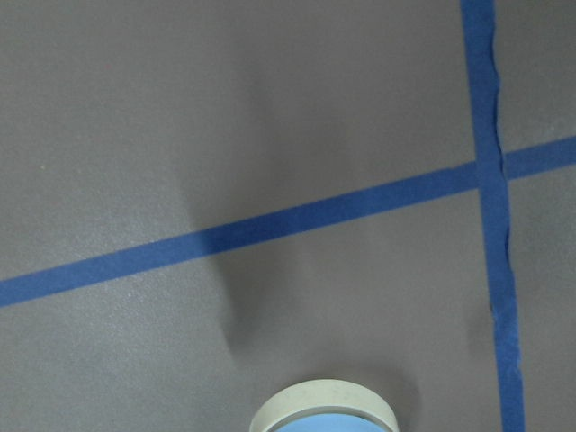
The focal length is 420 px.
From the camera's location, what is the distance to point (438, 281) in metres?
0.167

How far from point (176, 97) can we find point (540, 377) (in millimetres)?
190

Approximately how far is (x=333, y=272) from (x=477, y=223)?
5.8cm

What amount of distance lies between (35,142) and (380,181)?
0.399 ft

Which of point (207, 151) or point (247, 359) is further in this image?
point (247, 359)

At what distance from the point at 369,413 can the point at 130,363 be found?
0.100m

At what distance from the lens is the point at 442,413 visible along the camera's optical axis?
18.7cm

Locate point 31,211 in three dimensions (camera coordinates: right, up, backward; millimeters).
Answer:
(-93, 2, -152)

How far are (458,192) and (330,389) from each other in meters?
0.093

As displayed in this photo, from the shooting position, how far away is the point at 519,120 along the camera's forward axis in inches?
5.77

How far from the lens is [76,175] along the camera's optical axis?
14.8cm

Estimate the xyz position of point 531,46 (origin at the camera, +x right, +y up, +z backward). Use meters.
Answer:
(0.080, 0.057, -0.137)

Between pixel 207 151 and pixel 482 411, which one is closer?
pixel 207 151

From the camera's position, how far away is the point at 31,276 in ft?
0.526

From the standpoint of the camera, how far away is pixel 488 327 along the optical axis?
0.570 ft

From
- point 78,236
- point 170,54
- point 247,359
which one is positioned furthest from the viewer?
point 247,359

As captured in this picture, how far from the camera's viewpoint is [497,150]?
14.9 cm

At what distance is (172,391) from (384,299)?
9.9cm

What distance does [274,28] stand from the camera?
5.24 inches

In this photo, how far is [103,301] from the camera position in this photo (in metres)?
0.165

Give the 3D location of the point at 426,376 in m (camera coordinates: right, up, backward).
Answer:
(0.060, -0.069, -0.180)

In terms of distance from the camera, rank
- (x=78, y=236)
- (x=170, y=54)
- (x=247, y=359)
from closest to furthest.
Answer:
(x=170, y=54)
(x=78, y=236)
(x=247, y=359)
